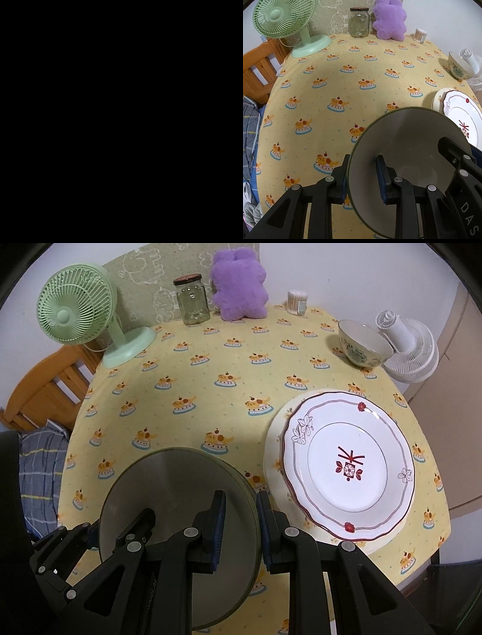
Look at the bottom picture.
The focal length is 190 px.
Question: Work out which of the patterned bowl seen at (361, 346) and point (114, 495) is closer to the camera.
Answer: Point (114, 495).

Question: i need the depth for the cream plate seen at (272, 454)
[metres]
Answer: About 0.186m.

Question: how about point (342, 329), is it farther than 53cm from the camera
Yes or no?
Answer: No.

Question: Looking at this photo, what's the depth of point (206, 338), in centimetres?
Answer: About 36.0cm.

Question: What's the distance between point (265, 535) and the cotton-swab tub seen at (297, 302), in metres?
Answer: About 0.544m.

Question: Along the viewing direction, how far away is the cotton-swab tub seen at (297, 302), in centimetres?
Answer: About 36.6cm.

